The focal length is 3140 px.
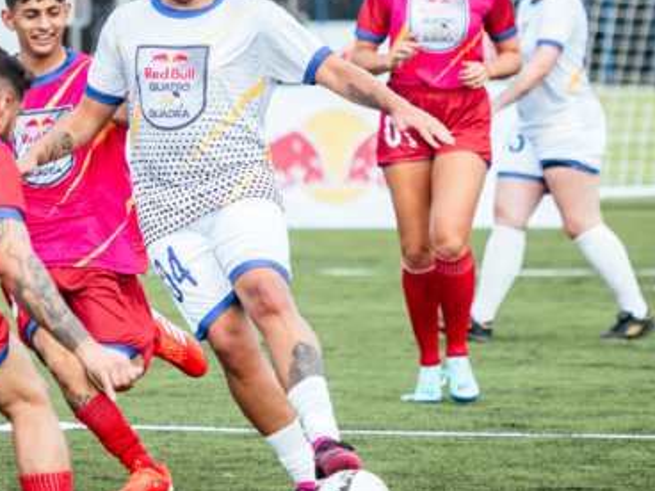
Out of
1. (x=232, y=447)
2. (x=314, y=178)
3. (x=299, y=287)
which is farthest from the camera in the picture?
(x=314, y=178)

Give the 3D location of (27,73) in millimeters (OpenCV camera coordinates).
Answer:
(-801, -459, 8384)

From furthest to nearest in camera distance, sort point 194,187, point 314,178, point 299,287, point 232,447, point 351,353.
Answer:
point 314,178, point 299,287, point 351,353, point 232,447, point 194,187

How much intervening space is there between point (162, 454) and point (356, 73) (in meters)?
2.91

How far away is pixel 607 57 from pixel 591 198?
25.5m

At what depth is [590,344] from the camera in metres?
17.0

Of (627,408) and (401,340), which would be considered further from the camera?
(401,340)

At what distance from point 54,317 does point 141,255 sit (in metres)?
3.43

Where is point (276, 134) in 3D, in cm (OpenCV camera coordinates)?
(-48, -105, 2964)

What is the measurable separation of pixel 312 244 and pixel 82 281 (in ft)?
58.8

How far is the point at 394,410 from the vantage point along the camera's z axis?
13.5 metres

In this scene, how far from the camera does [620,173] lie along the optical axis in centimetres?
4109

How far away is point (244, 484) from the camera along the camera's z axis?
35.9 ft

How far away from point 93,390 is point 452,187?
2842 millimetres

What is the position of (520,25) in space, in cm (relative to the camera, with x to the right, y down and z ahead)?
(110, -125, 1790)

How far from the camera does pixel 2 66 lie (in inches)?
320

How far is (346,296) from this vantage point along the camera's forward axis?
2156 cm

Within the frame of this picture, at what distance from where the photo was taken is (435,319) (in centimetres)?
1371

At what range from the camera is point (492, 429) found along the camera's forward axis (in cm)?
1253

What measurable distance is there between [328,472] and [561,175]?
8.23m

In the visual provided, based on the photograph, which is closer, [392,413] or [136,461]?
[136,461]

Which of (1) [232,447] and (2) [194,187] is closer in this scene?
(2) [194,187]

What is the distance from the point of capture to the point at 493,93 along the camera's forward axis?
2952 cm
